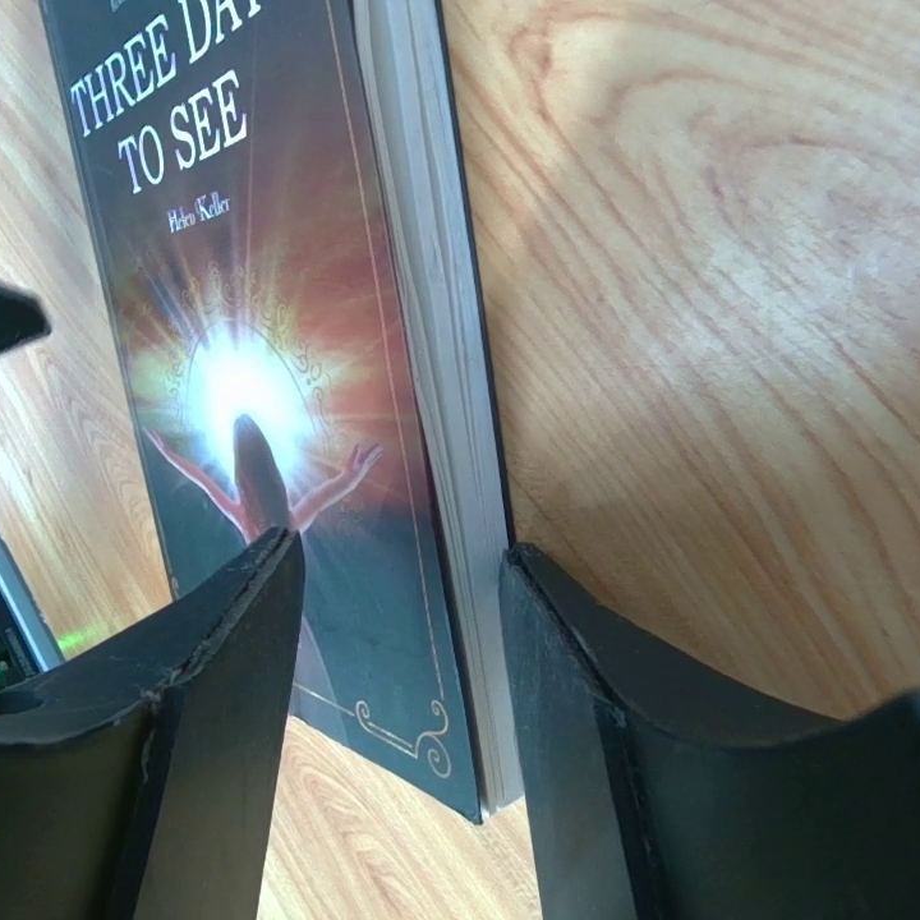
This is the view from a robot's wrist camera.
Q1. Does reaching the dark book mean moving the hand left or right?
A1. left

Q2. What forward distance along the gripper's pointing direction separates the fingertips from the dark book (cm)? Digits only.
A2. 4.1

